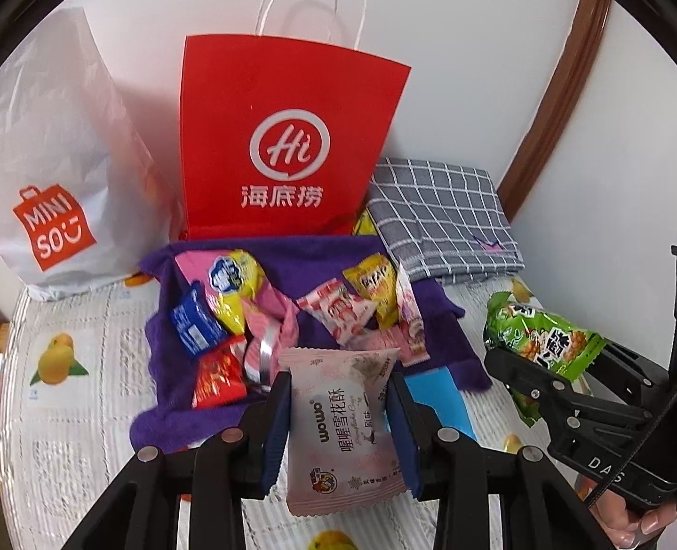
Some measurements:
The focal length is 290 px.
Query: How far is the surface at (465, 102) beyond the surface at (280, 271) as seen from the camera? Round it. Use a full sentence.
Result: The range offset of the surface at (465, 102) beyond the surface at (280, 271) is 3 inches.
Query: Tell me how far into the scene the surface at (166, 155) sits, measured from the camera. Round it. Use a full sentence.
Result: Along the camera's viewing axis, the surface at (166, 155) is 13 inches out.
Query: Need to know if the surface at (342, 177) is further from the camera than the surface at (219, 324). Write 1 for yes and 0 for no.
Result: 1
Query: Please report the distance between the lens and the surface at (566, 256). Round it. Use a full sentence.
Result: The range from the camera to the surface at (566, 256) is 21 inches.
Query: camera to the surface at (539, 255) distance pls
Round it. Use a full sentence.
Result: From the look of it, the surface at (539, 255) is 23 inches from the camera.
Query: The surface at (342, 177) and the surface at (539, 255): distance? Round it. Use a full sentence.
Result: The surface at (342, 177) and the surface at (539, 255) are 22 inches apart.
